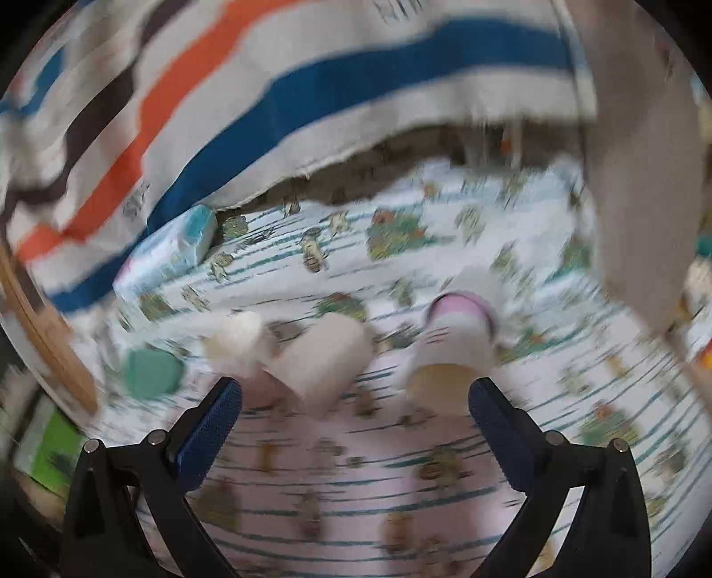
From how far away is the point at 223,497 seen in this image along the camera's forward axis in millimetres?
207

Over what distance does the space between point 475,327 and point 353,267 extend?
0.559 feet

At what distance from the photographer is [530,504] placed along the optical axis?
0.042 m

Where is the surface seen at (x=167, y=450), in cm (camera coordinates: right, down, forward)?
(-5.5, 4.4, 5.7)

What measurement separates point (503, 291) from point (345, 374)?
0.237 metres

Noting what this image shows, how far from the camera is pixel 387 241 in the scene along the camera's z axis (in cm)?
32.2

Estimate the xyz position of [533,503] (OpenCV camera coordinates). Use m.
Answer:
(0.043, 0.049, 0.041)

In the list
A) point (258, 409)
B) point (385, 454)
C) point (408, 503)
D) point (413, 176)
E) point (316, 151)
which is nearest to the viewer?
point (408, 503)

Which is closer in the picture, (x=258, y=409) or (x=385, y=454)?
(x=385, y=454)

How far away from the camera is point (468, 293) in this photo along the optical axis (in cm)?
25.4

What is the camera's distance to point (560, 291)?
329mm

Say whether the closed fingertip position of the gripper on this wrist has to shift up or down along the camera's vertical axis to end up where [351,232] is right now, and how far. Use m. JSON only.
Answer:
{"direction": "up", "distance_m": 0.116}

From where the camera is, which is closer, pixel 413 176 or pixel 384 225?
pixel 384 225

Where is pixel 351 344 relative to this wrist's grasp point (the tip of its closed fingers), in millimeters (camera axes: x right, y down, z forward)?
(-6, 9, 149)

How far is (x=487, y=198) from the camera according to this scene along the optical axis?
0.970 feet

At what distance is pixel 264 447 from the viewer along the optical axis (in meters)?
0.254

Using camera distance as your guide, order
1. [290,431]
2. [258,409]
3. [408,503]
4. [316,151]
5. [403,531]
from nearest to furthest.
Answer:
[403,531] → [408,503] → [316,151] → [290,431] → [258,409]

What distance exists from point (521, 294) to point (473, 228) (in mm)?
127

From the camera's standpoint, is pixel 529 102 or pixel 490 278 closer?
pixel 529 102

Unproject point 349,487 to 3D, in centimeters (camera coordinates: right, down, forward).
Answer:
(-0.6, 16.5, 19.9)

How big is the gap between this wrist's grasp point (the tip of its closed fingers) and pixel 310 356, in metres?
0.138

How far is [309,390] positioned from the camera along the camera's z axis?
9.39 inches

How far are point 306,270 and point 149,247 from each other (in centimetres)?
27.1

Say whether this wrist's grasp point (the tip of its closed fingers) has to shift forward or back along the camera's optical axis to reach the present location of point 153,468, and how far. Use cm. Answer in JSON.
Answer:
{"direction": "back", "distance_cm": 8.1}

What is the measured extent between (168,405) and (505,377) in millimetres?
468

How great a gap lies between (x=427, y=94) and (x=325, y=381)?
336 millimetres

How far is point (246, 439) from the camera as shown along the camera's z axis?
0.882ft
